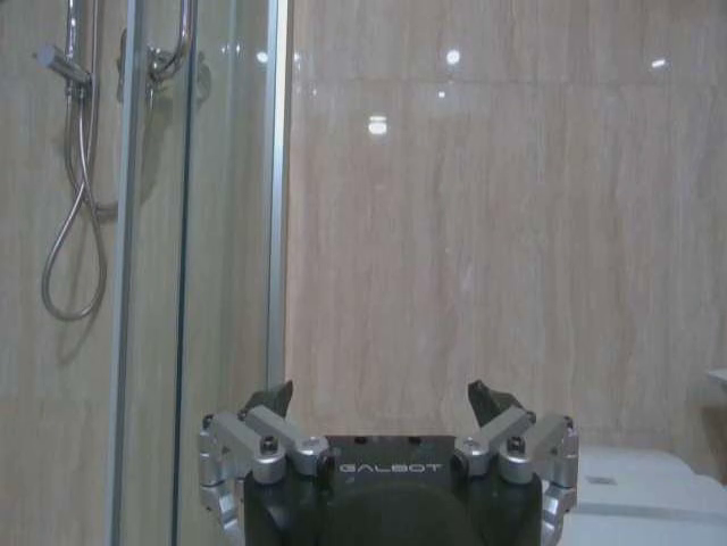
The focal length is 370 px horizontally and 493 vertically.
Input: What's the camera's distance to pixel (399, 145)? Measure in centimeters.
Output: 82.6 cm
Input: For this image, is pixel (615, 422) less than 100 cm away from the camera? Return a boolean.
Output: true
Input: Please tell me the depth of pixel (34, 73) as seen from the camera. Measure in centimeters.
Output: 90.7 cm
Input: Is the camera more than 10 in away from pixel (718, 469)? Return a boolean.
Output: true
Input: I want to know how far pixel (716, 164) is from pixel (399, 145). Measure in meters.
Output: 0.674 m
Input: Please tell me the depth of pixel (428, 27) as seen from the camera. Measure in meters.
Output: 0.853 m
